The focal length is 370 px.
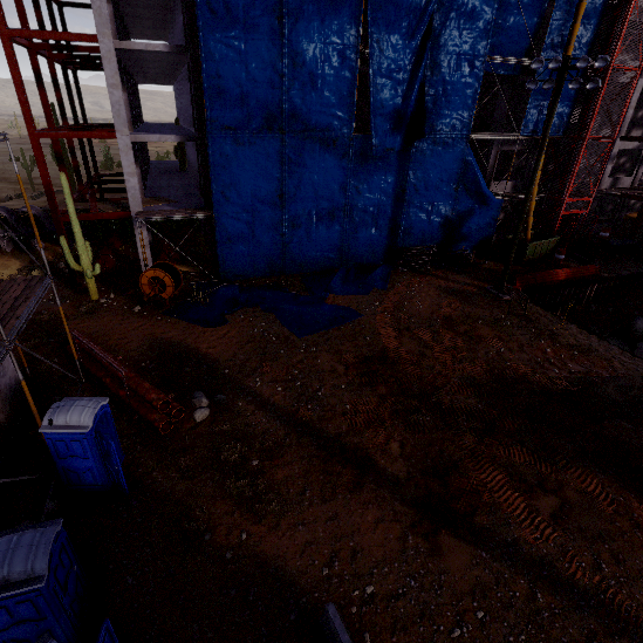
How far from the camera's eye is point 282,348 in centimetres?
1614

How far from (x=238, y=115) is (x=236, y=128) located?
598 millimetres

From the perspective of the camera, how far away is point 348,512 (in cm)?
968

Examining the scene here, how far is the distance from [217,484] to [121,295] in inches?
550

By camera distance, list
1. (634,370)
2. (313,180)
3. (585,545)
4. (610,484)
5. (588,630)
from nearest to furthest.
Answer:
(588,630) < (585,545) < (610,484) < (634,370) < (313,180)

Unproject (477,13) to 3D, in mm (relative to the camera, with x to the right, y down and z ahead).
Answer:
(8332, -16586, 20364)

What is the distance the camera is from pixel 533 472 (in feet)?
37.2

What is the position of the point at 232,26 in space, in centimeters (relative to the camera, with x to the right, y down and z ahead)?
(-407, -1341, 1660)

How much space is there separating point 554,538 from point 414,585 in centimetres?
384

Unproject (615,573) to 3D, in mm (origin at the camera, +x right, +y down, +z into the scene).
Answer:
(6549, 5631, 8856)

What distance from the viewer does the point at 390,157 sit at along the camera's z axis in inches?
881

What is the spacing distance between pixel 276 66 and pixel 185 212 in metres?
8.61

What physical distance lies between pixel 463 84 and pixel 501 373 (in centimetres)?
1707

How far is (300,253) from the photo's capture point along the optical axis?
75.9 ft

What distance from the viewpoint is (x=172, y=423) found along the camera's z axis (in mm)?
11487

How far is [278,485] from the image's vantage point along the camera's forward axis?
1022cm

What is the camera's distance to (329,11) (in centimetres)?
1776

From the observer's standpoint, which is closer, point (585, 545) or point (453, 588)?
point (453, 588)

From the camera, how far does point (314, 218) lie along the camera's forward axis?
73.4 ft

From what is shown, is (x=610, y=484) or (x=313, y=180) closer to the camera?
(x=610, y=484)

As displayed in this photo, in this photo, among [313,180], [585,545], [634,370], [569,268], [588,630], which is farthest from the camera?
[569,268]

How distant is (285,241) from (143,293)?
27.9ft
